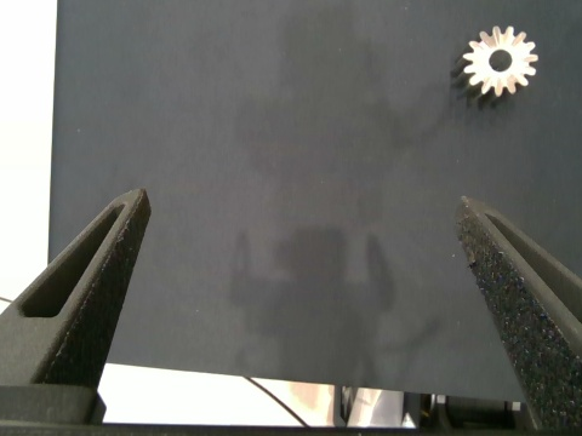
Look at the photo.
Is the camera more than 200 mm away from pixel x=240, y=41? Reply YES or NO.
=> YES
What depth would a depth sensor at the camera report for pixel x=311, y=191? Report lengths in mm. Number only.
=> 332
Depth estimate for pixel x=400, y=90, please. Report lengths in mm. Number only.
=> 327
